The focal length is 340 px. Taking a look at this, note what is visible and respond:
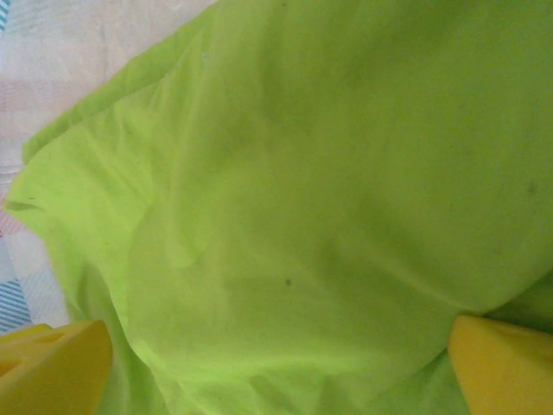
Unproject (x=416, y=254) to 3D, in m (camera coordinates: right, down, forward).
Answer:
(0.043, 0.014, 0.101)

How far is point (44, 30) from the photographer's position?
27.6 cm

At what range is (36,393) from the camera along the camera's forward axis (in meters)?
0.067

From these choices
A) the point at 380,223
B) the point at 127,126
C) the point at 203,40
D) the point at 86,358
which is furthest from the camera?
the point at 127,126

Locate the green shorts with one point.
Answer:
(328, 200)

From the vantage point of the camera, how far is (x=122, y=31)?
0.204 meters

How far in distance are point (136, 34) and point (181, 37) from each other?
0.162 feet

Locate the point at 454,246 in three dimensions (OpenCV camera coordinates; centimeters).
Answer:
(5.1, 1.1, 9.4)

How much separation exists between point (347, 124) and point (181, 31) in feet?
0.347

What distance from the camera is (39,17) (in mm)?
277

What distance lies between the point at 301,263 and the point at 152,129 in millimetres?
112

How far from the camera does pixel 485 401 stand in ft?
0.258

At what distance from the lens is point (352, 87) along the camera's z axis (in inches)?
4.15

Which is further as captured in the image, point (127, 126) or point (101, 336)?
point (127, 126)

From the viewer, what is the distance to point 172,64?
0.574 feet

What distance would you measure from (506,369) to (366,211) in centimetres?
5.4

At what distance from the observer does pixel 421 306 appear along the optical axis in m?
0.101

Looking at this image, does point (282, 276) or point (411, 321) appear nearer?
point (411, 321)
